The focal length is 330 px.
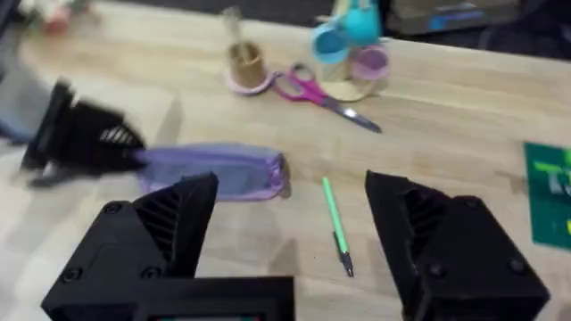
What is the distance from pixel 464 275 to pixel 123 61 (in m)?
0.66

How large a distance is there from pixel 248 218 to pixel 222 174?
3.47 inches

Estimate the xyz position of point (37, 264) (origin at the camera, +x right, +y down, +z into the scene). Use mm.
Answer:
(-353, 152, 456)

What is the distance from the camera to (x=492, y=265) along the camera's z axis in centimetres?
10.8

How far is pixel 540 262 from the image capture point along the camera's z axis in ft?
1.48

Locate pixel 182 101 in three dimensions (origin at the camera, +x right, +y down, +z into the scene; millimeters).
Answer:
(-185, -95, 567)

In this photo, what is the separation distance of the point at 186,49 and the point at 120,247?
56.5 centimetres

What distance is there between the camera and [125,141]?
0.41 metres

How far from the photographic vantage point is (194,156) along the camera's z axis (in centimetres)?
41.5

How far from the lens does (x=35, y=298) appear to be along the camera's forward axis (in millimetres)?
438

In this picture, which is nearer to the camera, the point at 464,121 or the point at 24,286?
the point at 24,286

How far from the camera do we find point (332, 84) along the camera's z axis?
568mm

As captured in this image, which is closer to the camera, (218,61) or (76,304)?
(76,304)

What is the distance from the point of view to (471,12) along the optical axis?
1.67 m

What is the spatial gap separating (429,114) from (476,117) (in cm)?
7.8

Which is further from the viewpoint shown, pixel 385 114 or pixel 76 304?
pixel 385 114

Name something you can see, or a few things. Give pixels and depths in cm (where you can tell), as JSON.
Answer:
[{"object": "bag", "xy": [214, 169]}, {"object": "green pen", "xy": [336, 222], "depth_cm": 47.0}]

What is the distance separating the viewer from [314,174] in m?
0.51
